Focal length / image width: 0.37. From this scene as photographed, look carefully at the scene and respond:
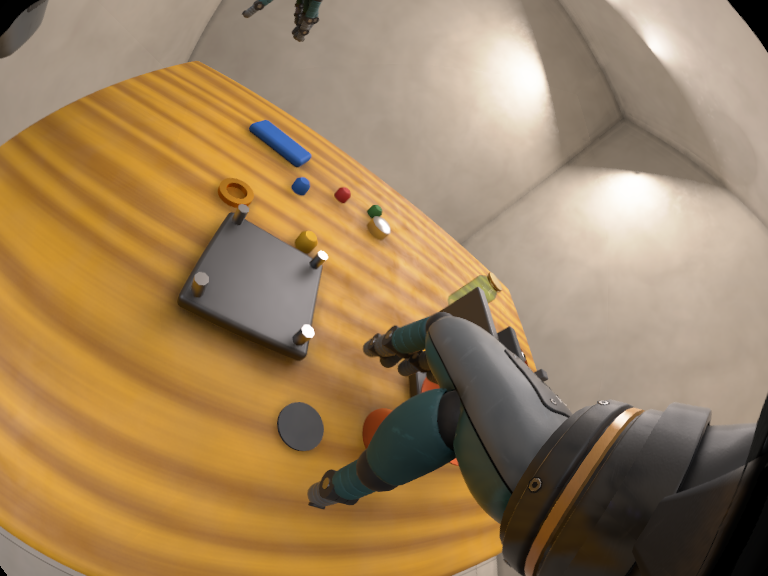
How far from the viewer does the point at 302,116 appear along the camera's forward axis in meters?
1.955

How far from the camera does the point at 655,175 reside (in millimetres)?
1369

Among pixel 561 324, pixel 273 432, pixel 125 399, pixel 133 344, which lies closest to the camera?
pixel 125 399

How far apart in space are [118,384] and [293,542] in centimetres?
19.1

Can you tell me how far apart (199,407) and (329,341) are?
0.553ft

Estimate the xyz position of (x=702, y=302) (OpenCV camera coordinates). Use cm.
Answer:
(184.0, 8.4, 90.1)

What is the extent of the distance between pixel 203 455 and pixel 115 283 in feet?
0.547

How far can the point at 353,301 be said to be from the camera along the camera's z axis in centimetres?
39.3

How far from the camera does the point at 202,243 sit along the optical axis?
0.875ft

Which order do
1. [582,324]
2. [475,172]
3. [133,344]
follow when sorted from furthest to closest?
[475,172] → [582,324] → [133,344]

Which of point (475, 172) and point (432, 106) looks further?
point (475, 172)

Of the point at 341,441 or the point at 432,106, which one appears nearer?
the point at 341,441

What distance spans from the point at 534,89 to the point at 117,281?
2.691 m

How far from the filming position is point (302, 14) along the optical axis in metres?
0.337

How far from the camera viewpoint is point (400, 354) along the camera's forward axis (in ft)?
0.588

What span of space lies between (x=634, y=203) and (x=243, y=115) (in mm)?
2414

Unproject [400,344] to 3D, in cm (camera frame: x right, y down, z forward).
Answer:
(1.0, 3.3, 16.7)

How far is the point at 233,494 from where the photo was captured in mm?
162

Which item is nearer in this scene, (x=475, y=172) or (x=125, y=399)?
(x=125, y=399)

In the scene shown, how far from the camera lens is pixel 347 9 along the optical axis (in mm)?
1329

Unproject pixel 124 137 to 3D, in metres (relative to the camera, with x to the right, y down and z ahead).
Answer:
(-0.347, -0.202, 0.231)

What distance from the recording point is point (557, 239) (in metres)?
1.997

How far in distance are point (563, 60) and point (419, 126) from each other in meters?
1.430
